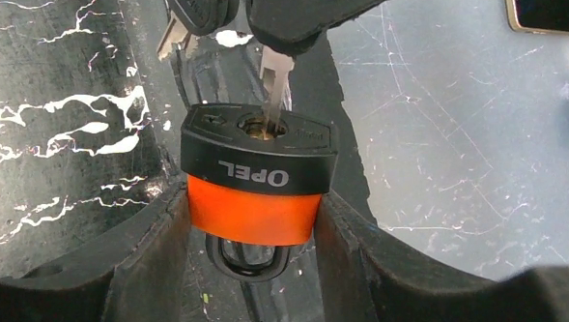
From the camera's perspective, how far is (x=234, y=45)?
29.9cm

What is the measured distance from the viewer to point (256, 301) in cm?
29.7

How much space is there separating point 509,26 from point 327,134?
438 millimetres

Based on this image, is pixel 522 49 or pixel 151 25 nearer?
pixel 151 25

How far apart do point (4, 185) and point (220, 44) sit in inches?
6.43

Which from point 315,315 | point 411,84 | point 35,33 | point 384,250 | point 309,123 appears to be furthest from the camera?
point 411,84

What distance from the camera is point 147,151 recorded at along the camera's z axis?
26.2cm

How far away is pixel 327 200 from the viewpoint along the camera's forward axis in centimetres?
12.5

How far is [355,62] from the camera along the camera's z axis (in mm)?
351

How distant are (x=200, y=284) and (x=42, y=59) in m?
0.171

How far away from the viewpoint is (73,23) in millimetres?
243

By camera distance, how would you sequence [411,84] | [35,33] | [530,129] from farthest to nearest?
[530,129] > [411,84] > [35,33]

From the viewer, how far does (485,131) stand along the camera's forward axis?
43.0 cm

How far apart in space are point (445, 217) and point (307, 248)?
0.150 meters

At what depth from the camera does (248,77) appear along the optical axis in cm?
30.3

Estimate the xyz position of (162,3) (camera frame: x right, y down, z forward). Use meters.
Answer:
(-0.084, -0.109, 0.279)

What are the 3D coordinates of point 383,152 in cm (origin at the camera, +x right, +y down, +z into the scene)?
(8.3, -0.8, 35.9)

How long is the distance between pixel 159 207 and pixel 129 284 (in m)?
0.041

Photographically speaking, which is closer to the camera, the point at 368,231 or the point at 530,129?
the point at 368,231

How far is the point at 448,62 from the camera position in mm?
411

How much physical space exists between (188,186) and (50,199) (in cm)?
14.6

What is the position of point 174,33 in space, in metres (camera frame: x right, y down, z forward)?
(-0.032, -0.037, 0.119)

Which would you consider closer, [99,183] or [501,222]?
[99,183]
